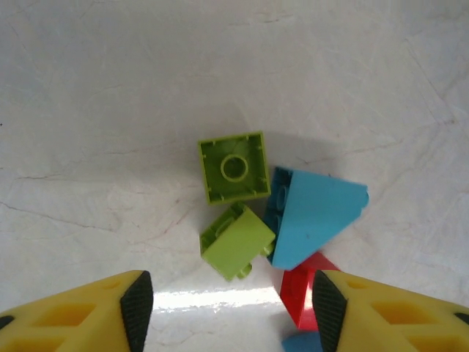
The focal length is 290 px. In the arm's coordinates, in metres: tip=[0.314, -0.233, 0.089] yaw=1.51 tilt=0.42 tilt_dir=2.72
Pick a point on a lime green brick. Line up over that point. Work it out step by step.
Lime green brick: pixel (233, 163)
Where the gripper would land: (218, 247)
Error right in the picture ≈ 0.009 m
Error up in the picture ≈ 0.039 m
Picture right, in the arm's axes = (cos(yaw), sin(yaw)) = (cos(1.51), sin(1.51)) = (0.061, 0.998)
Picture up, in the arm's axes = (-sin(yaw), cos(yaw)) = (-0.998, 0.061)
Move = error right × picture right + error up × picture up = 0.009 × (0.061, 0.998) + 0.039 × (-0.998, 0.061) = (-0.038, 0.011) m
New position = tip + move = (0.314, -0.233) + (-0.038, 0.011) = (0.276, -0.222) m
Length of the move = √((-0.038)² + 0.011²) = 0.040 m
Lined up before the move (within 0.02 m)? 0.040 ≥ 0.02, so no
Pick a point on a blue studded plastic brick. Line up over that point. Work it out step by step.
Blue studded plastic brick: pixel (311, 205)
Where the gripper would land: (218, 247)
Error right in the picture ≈ 0.044 m
Error up in the picture ≈ 0.018 m
Picture right, in the arm's axes = (cos(yaw), sin(yaw)) = (cos(1.51), sin(1.51)) = (0.061, 0.998)
Picture up, in the arm's axes = (-sin(yaw), cos(yaw)) = (-0.998, 0.061)
Move = error right × picture right + error up × picture up = 0.044 × (0.061, 0.998) + 0.018 × (-0.998, 0.061) = (-0.015, 0.045) m
New position = tip + move = (0.314, -0.233) + (-0.015, 0.045) = (0.299, -0.188) m
Length of the move = √((-0.015)² + 0.045²) = 0.047 m
Lined up before the move (within 0.02 m)? 0.047 ≥ 0.02, so no
